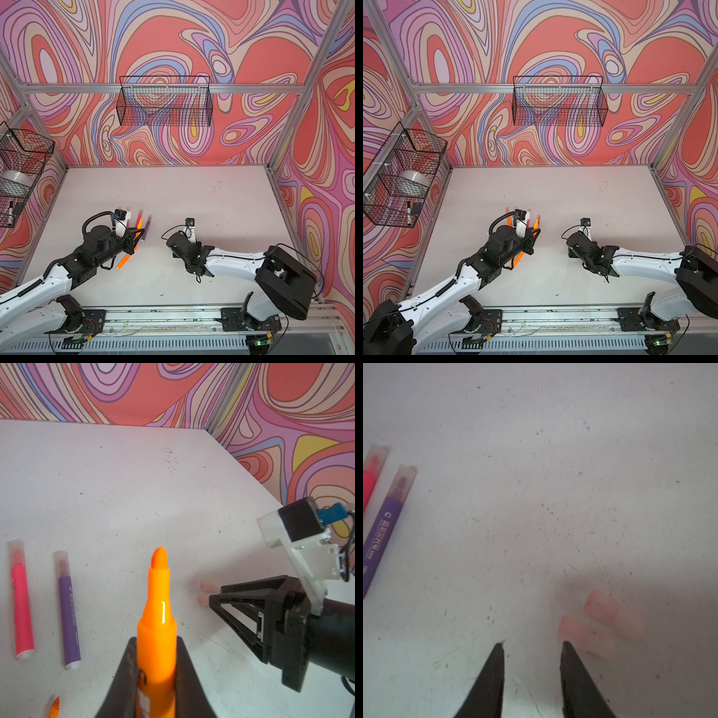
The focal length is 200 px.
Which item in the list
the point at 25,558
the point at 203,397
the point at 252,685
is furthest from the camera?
the point at 203,397

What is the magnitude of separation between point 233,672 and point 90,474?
0.39 metres

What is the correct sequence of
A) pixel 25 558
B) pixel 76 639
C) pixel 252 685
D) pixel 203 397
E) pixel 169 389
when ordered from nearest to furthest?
1. pixel 76 639
2. pixel 25 558
3. pixel 252 685
4. pixel 169 389
5. pixel 203 397

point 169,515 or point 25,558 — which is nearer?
point 25,558

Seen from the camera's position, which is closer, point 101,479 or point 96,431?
point 101,479

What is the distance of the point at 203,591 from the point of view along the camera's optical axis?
1.089 ft

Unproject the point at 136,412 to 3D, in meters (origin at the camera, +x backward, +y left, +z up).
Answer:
(-0.580, 0.126, 0.360)

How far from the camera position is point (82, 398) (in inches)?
18.22

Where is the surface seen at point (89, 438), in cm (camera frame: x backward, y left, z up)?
(-44.6, 21.0, 22.9)

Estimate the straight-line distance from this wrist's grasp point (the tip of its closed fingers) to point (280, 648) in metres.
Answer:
0.14

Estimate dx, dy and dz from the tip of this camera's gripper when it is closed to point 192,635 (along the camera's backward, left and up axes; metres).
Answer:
(-0.184, -0.031, -0.073)

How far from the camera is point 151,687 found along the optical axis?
0.219ft

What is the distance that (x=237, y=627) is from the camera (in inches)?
9.26

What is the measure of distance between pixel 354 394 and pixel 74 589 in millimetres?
746

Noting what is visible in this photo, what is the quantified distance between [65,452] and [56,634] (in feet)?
1.09

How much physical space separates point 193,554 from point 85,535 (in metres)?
0.19

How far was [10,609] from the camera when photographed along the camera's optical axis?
0.20 m

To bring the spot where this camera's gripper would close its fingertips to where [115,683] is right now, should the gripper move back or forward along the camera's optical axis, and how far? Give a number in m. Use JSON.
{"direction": "back", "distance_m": 0.036}

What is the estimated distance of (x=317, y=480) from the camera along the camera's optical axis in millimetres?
633

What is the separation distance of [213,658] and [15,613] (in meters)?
0.25

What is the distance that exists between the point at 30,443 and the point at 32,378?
0.14 metres

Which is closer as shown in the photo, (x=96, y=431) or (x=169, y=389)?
(x=96, y=431)

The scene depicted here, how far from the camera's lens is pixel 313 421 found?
60.5 centimetres

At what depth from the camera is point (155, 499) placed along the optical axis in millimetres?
418

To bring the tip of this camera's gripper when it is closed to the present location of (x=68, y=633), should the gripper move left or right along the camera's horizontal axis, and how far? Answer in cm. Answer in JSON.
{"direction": "left", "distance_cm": 10.7}

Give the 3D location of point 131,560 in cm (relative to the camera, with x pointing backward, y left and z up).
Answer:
(-30.6, 7.4, -3.0)

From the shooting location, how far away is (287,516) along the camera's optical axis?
0.19 metres
